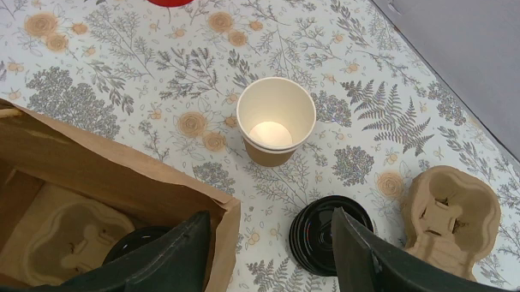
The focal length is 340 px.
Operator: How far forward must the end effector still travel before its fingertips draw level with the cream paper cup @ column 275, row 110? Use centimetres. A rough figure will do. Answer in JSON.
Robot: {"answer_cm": 26}
